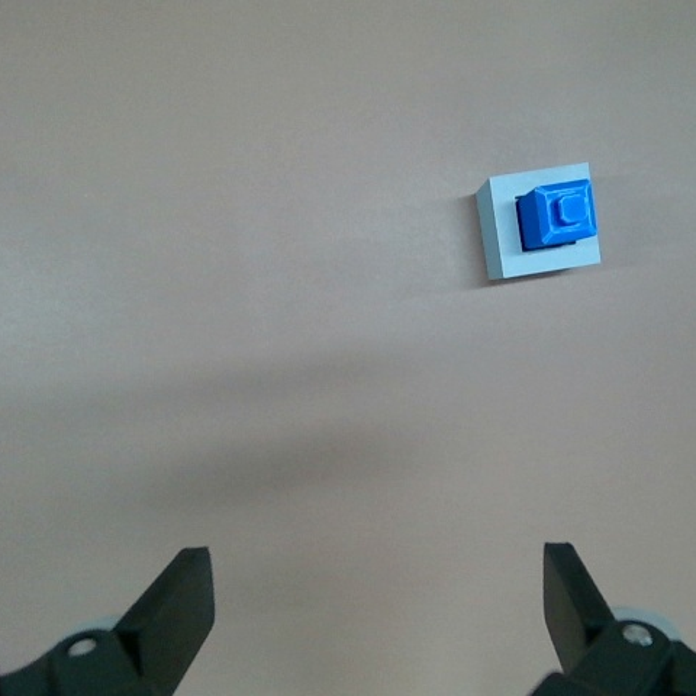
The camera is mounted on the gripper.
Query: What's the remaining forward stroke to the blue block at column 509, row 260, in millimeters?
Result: around 364mm
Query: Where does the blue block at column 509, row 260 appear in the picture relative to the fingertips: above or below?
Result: above
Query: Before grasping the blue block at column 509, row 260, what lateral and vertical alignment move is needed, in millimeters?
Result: right 90mm, up 88mm
